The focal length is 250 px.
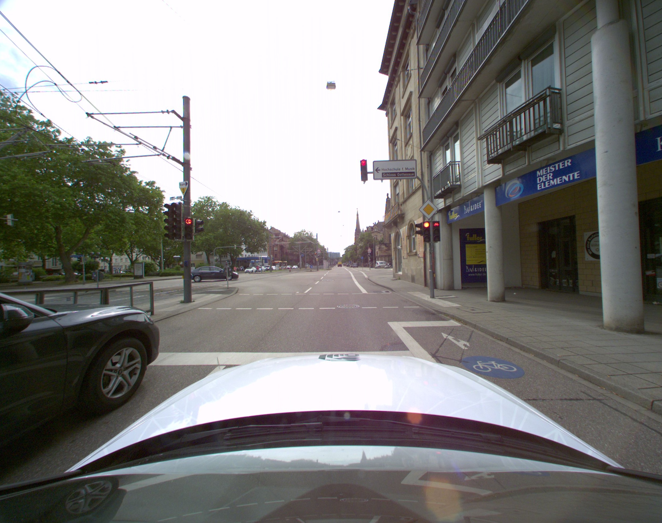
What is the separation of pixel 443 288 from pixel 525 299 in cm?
409

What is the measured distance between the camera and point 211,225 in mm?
69019

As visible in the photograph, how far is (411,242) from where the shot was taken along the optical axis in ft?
54.8

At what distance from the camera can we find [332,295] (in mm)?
11793

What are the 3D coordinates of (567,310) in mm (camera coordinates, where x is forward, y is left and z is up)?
(6466, -6057, -1299)

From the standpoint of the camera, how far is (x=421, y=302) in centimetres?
905

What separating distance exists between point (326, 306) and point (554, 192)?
33.9 feet

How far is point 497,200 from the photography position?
815 centimetres

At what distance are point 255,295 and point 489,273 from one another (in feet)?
32.1

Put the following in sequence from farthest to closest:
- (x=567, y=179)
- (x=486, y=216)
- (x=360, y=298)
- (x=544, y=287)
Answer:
(x=544, y=287), (x=360, y=298), (x=486, y=216), (x=567, y=179)

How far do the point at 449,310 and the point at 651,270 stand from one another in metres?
8.72

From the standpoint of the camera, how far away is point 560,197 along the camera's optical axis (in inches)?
389

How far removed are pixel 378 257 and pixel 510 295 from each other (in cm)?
6835

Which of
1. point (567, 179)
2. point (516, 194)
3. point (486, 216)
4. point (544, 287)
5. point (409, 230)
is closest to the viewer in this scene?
point (567, 179)

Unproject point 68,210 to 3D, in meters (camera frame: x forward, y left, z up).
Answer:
(25.48, 27.45, 5.00)

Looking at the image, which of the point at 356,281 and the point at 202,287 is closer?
the point at 202,287

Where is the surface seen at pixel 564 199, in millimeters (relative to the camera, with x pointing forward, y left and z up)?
(9729, -8974, 2336)

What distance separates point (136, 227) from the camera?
111 feet

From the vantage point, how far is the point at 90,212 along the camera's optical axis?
26.9 meters

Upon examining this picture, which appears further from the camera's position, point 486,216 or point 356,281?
point 356,281

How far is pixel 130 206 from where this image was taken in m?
39.0

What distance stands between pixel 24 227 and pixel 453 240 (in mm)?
45988

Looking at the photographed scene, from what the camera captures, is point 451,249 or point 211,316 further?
point 451,249
